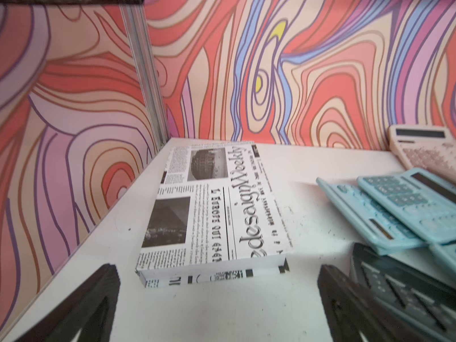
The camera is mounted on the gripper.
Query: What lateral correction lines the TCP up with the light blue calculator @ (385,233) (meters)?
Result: About 0.201 meters to the right, I think.
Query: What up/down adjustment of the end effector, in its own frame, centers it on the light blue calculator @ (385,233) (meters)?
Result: Move the gripper 0.092 meters down.
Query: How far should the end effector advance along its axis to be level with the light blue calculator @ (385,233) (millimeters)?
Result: Approximately 120 millimeters.
